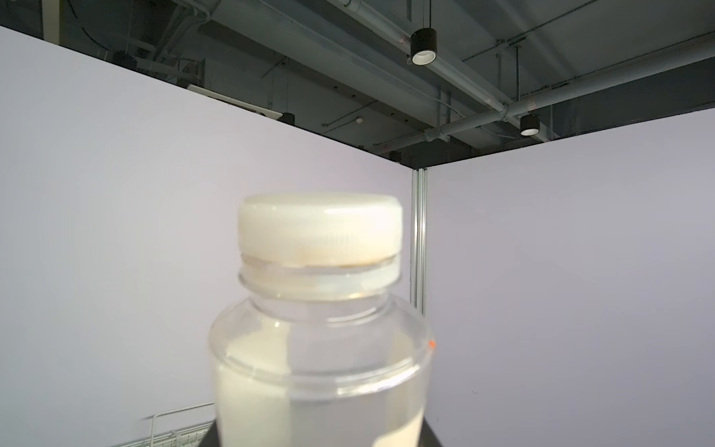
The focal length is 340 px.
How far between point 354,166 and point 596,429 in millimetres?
715

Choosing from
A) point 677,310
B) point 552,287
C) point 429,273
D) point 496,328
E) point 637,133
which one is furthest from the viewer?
point 429,273

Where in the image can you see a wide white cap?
(321, 230)

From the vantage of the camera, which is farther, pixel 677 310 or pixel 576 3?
pixel 576 3

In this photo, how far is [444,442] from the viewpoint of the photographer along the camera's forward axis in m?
0.913

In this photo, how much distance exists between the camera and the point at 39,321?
40.1 centimetres

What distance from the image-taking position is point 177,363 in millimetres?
522

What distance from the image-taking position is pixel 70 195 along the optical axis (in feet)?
1.427

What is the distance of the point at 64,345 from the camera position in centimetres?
41.8

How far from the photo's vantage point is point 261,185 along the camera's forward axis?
2.161 feet

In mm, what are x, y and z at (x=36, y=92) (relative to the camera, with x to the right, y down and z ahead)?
(-438, -167, 414)

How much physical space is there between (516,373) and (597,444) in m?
0.173

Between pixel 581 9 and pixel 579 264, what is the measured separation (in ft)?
10.979

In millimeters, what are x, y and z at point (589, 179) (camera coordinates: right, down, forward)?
(469, -84, 755)

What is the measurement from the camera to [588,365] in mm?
727

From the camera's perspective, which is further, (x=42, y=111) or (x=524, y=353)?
(x=524, y=353)

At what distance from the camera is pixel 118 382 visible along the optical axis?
18.15 inches

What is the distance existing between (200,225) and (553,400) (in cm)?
79.9
